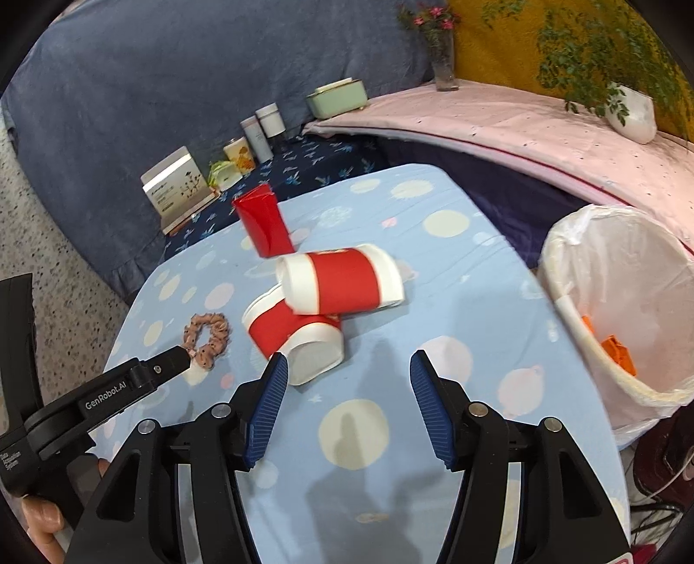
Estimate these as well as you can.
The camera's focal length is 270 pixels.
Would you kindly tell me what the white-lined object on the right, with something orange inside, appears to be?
It appears to be a waste bin lined with a white bag.

If I drew a straight line from the pink-covered ledge seen at 520,125 to the green container seen at 338,98, how long would it be in centimeters? Round it.
about 61 cm

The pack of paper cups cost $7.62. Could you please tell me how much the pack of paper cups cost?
The pack of paper cups cost $7.62.

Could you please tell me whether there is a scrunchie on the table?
Yes, there is a brownish-pink scrunchie on the left side of the table.

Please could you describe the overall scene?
A black two-fingered gripper is held over a table with a light blue, dotted covering, on which red and white paper cups and a few other small items rest. Behind the table are various boxes and containers, and a pink-covered surface with potted or vased plants. A lined bin stands to the right.

